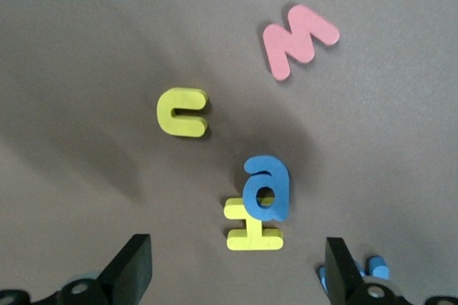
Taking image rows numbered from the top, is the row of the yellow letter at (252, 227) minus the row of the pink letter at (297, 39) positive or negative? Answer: positive
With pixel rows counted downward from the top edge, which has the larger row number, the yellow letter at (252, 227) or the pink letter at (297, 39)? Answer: the yellow letter
